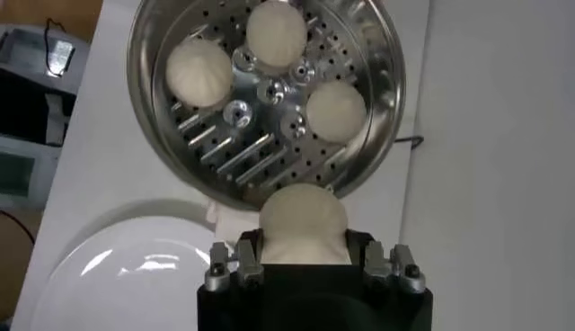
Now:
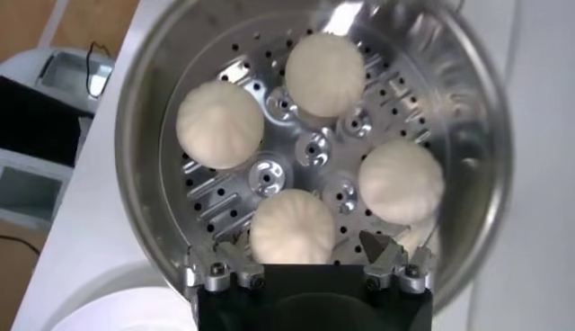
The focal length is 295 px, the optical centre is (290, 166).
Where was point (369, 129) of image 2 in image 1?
[313, 73]
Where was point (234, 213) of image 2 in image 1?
[214, 141]
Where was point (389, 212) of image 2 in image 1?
[330, 135]
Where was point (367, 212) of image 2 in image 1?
[314, 136]
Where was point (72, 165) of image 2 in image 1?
[44, 142]
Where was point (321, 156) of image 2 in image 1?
[278, 95]
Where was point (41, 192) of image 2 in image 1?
[14, 171]
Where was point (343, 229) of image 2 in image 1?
[297, 149]
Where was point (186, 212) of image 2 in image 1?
[178, 141]
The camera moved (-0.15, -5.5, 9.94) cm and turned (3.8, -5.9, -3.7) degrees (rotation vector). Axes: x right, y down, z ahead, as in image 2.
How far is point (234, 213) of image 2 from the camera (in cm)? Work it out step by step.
Same point in image 1: (214, 141)
Lens distortion: small
Corrected for the turn = (214, 141) rotated by (-3.8, 5.9, 3.7) degrees = (247, 157)
Disparity in y = 157 − 213 = -56 px
Pixels from centre = 157 − 166 = -9 px
Depth = (focal length × move down − pixels from centre × move ahead) / disparity = (295 × (-5.5) − (-9) × 9.94) / (-56) = (-1622.5 − (-89.46)) / (-56) = -1533.04 / (-56) = 27.4 cm
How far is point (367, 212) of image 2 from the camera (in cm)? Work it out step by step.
Same point in image 1: (314, 136)
Lens distortion: small
Corrected for the turn = (314, 136) rotated by (-3.8, 5.9, 3.7) degrees = (346, 158)
Disparity in y = 158 − 212 = -54 px
Pixels from centre = 158 − 166 = -8 px
Depth = (focal length × move down − pixels from centre × move ahead) / disparity = (295 × (-5.5) − (-8) × 9.94) / (-54) = (-1622.5 − (-79.52)) / (-54) = -1542.98 / (-54) = 28.6 cm
